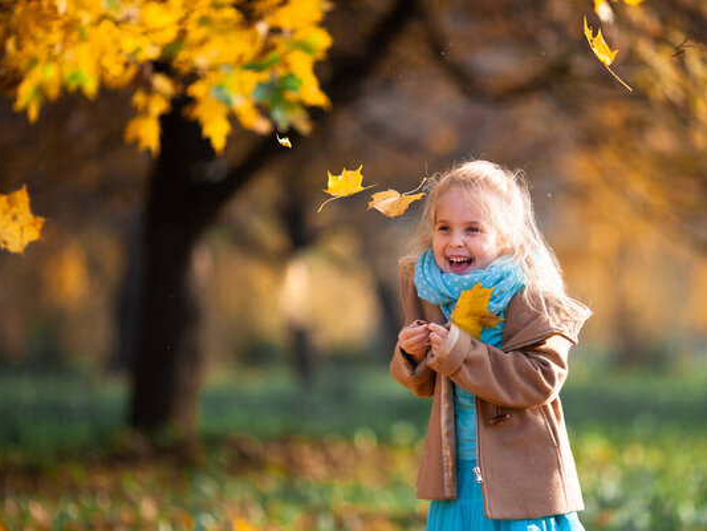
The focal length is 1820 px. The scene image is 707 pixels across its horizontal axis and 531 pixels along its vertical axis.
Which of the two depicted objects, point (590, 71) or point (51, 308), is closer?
point (590, 71)

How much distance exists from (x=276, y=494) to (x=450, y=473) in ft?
25.8

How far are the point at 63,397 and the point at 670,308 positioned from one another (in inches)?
1273

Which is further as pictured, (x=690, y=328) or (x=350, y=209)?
(x=690, y=328)

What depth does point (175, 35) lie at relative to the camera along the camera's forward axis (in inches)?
300

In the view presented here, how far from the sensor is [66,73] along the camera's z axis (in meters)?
7.64

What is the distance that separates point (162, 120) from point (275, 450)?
364 centimetres

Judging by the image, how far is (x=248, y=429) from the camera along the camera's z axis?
1987cm

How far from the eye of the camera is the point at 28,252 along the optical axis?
1244 inches

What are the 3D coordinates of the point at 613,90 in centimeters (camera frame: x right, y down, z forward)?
(217, -145, 1514)

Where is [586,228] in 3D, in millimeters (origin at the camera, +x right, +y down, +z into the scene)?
(4937, -771, 38457)

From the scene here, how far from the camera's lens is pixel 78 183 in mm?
23205

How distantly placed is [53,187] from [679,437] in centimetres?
789

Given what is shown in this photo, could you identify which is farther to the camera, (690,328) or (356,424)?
(690,328)

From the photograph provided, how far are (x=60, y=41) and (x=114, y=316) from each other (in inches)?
1307

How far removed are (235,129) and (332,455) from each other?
5.18m

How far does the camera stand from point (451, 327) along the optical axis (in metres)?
5.17

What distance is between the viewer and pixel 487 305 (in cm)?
528

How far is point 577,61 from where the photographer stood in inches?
590

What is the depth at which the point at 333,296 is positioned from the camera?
5066 cm

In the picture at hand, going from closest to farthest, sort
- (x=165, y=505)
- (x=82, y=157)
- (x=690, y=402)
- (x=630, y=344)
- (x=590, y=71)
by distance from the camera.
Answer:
(x=165, y=505) → (x=590, y=71) → (x=82, y=157) → (x=690, y=402) → (x=630, y=344)

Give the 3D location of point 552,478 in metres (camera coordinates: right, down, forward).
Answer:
(0.58, 0.62, 5.33)

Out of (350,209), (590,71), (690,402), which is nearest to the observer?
(590,71)
